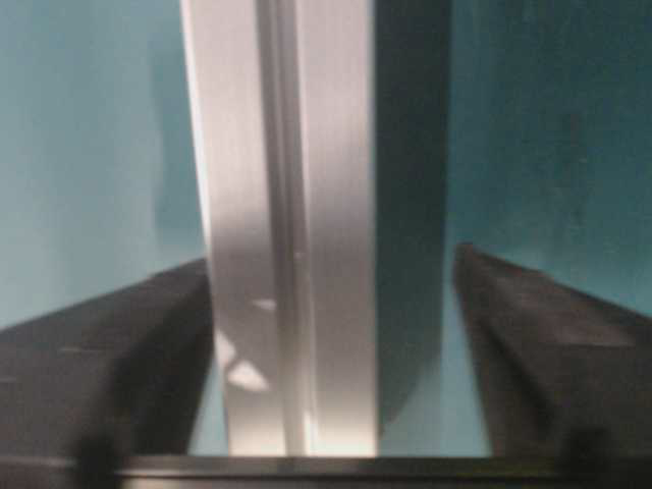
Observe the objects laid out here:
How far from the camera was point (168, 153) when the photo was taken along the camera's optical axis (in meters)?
0.161

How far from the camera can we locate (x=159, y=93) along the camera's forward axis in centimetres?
15.6

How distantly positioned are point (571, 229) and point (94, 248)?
12.2 centimetres

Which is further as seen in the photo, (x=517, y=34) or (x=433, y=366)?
(x=433, y=366)

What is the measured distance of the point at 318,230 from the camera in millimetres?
120

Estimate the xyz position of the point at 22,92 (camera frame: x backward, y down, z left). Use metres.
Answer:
(-0.157, -0.038, 0.071)

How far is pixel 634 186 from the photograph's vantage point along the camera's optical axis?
0.163 meters

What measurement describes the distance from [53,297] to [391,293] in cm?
8.9

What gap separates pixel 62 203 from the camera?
166 mm

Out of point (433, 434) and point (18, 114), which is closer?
point (18, 114)

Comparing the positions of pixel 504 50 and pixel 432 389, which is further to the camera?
pixel 432 389

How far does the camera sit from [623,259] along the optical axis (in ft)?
0.557

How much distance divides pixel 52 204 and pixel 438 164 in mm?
97

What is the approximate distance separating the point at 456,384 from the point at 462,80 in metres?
0.082

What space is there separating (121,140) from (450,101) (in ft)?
0.261

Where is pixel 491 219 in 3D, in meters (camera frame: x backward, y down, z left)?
(-0.167, -0.009, -0.043)

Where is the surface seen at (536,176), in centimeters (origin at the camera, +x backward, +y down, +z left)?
(-16.3, -1.9, -5.3)

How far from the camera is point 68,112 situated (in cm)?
15.8

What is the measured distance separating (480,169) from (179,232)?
7.7cm

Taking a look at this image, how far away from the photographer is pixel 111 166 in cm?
16.3

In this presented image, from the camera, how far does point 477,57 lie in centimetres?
15.3
